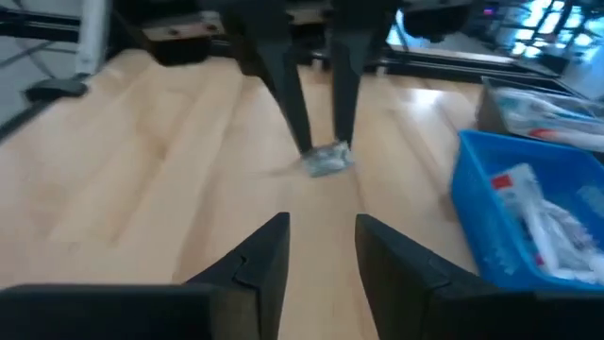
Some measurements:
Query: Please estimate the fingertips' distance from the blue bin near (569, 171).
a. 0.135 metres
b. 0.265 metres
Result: b.
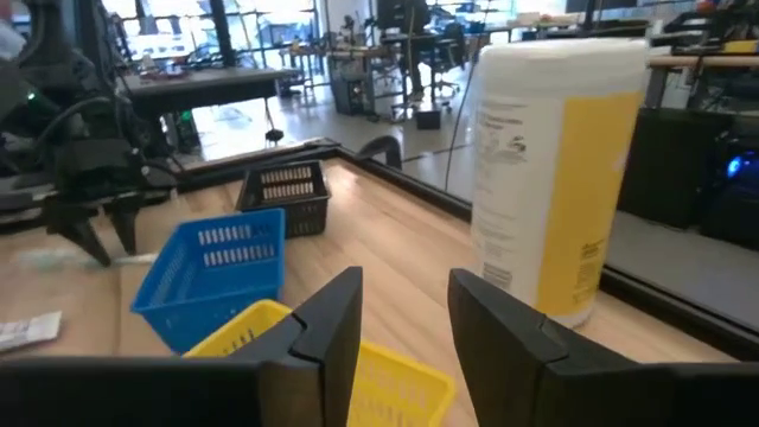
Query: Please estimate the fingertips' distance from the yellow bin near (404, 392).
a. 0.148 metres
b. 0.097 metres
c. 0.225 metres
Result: a.
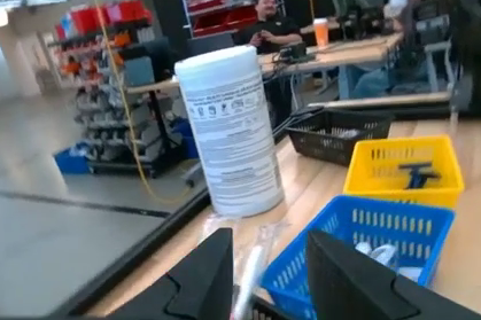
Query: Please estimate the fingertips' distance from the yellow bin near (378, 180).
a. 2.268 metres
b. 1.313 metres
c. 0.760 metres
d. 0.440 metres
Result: d.
